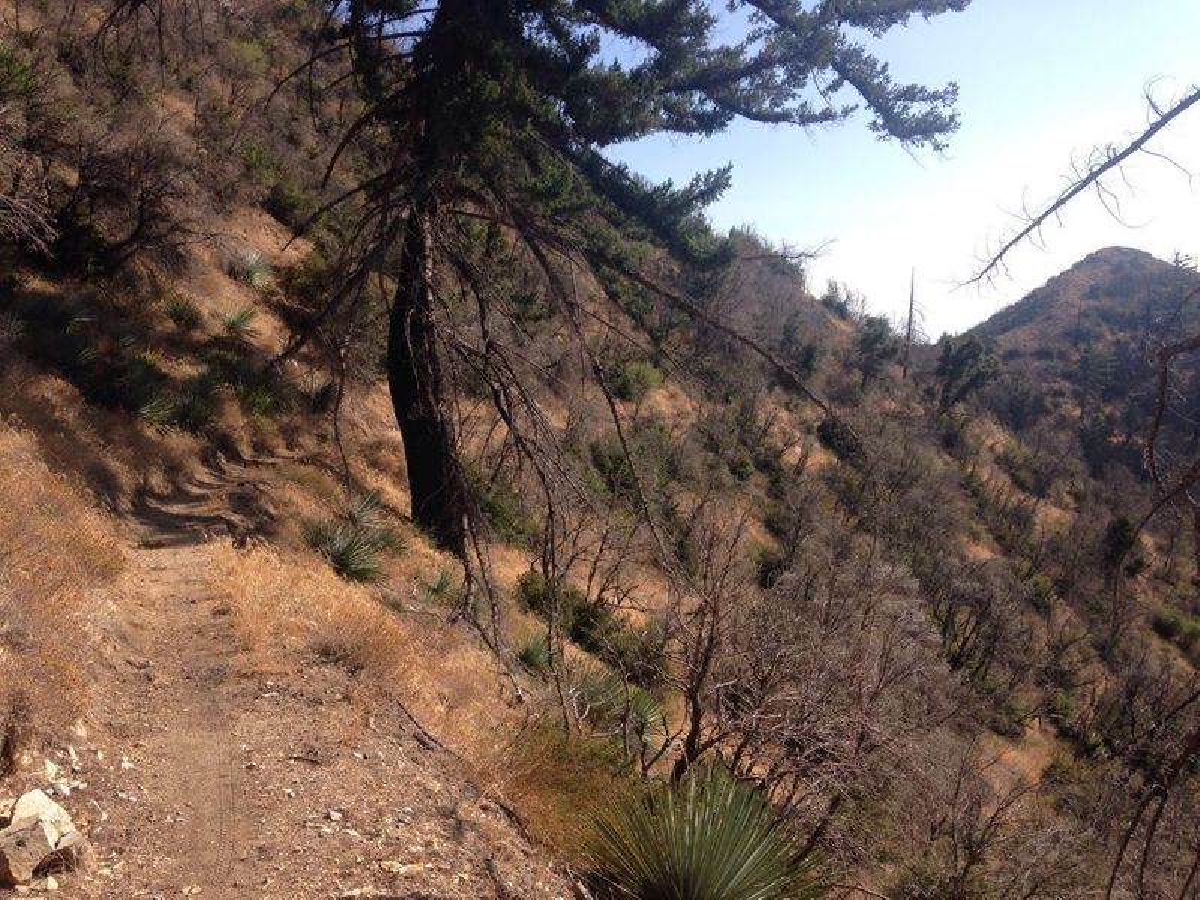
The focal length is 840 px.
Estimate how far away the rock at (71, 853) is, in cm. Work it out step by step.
Edge pixels: (43, 863), (95, 863)
True size ≈ 20.5 cm
Apparent size = 95 - 43 = 52 px
Distance from the camera = focal length * true size / apparent size = 840 * 20.5 / 52 = 331.2 cm
